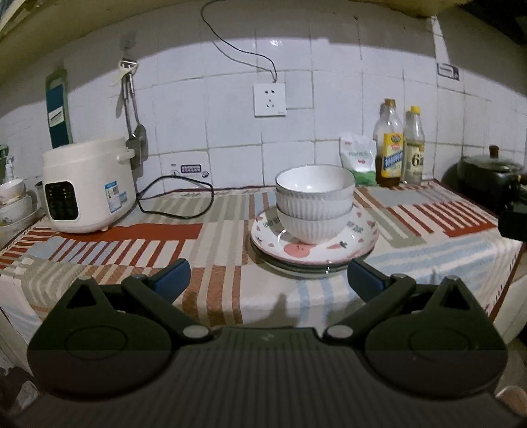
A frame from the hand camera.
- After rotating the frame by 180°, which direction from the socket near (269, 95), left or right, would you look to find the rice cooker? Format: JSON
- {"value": "right"}
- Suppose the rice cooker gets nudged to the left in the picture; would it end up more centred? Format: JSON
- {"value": "no"}
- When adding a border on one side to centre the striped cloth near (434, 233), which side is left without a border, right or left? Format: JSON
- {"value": "left"}
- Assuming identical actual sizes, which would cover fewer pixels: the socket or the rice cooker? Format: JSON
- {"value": "the socket"}
